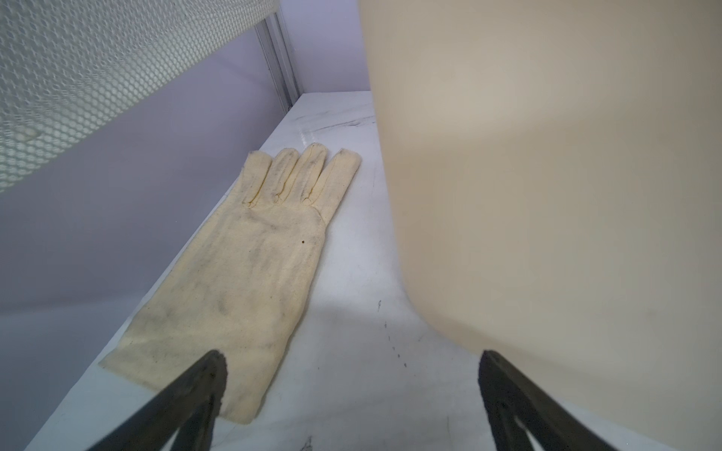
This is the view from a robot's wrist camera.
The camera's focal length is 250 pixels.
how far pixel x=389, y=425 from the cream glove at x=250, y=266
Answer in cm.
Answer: ~14.3 cm
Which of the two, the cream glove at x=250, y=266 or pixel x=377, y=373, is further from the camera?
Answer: the cream glove at x=250, y=266
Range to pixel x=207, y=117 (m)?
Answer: ~0.295 m
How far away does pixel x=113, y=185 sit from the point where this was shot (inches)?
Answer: ~8.9 in
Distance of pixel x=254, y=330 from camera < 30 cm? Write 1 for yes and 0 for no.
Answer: 1
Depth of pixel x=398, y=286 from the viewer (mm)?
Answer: ~186 mm
